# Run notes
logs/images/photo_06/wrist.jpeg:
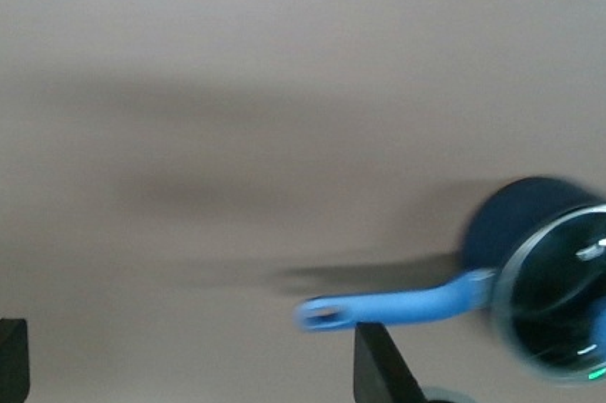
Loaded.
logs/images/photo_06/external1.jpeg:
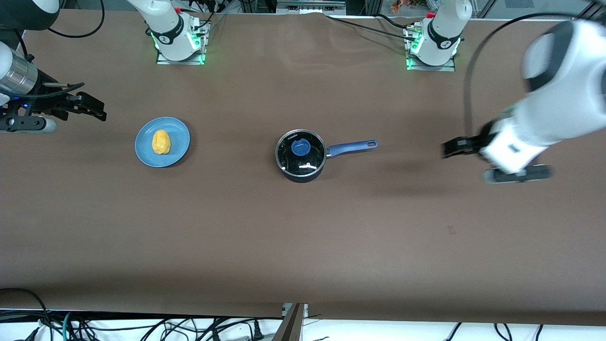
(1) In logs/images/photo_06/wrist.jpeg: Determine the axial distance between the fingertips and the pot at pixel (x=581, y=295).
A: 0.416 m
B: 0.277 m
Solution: B: 0.277 m
